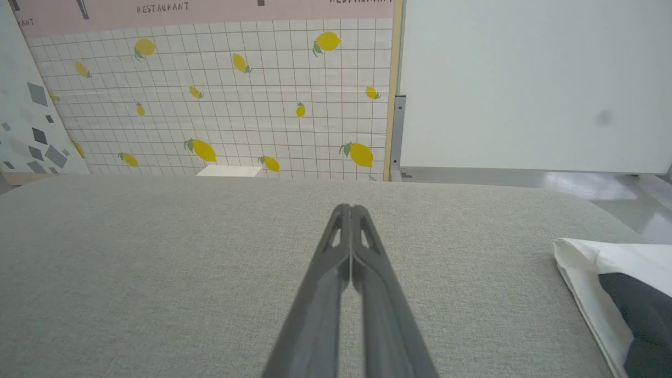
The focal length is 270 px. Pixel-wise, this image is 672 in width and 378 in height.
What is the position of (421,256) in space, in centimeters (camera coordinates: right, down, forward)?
(9.2, 7.3, 28.9)

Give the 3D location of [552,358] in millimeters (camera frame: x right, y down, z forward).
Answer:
(165, 130, 197)

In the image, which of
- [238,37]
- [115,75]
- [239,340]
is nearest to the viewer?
[239,340]

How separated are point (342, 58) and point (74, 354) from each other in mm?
777

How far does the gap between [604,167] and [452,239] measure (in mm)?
1121

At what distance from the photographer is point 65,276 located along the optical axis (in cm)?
26.8

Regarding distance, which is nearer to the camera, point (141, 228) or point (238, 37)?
point (141, 228)

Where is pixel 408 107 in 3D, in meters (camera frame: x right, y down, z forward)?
(0.259, -0.293, 0.964)

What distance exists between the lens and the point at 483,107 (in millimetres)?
932

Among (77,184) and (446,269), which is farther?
(77,184)

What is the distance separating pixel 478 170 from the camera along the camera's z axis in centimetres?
105.1

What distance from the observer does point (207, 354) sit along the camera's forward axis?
0.666 ft

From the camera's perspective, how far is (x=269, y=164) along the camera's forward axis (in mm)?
959

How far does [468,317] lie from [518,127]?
3.153 ft

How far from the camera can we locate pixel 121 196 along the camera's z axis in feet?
1.336

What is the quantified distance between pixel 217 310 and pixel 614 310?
343 millimetres

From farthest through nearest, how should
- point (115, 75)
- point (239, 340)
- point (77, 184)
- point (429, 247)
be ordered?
point (115, 75)
point (77, 184)
point (429, 247)
point (239, 340)

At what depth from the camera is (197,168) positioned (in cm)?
101.0

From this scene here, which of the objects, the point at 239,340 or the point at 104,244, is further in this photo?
the point at 104,244

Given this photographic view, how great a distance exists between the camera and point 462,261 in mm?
283

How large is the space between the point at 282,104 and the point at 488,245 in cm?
71.9

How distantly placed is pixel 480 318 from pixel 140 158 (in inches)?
47.20

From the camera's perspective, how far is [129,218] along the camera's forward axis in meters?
0.353
